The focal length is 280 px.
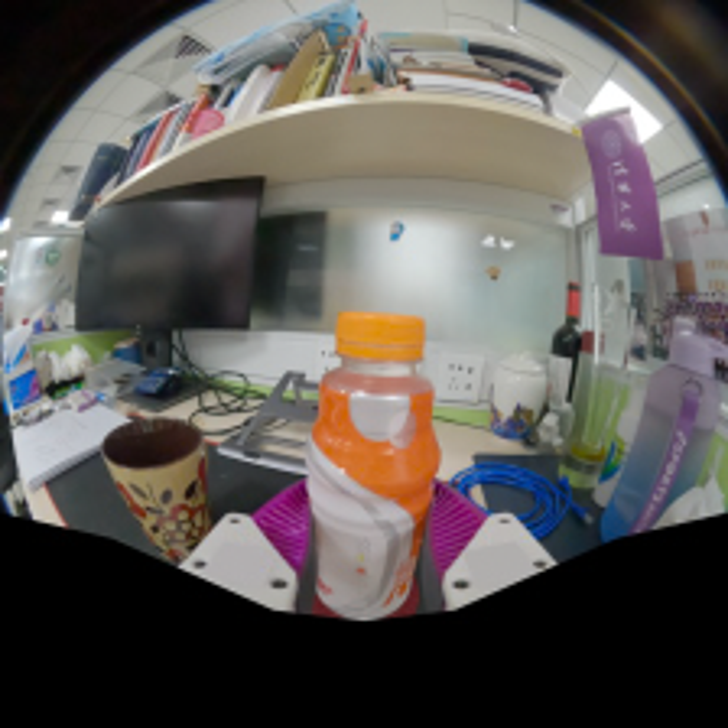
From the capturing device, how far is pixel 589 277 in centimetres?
39.0

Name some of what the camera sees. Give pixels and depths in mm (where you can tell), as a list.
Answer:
- patterned paper cup (160,482): 125 mm
- dark monitor (170,255): 451 mm
- bottle (375,466): 90 mm
- desk (86,492)

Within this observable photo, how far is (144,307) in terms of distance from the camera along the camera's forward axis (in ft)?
1.530

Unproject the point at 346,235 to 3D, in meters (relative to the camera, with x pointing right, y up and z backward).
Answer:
(-0.039, 0.250, -0.522)

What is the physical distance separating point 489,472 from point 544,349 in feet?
1.039

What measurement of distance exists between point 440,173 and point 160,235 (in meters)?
0.578

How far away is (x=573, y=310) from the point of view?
1.303 feet

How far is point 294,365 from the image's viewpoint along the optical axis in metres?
0.560

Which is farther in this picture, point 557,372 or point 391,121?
point 557,372

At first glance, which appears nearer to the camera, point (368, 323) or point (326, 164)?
point (368, 323)

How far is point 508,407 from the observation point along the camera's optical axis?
40.4cm

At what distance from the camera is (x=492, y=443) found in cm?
42.6

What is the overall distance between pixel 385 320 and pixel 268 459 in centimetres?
30.0

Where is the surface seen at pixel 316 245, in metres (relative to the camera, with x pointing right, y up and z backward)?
(-0.099, 0.237, -0.536)

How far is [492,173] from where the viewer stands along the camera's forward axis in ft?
1.261

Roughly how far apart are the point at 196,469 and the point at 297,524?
0.105m

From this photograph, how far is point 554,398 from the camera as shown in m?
0.407

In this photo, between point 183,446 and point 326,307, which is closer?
point 183,446
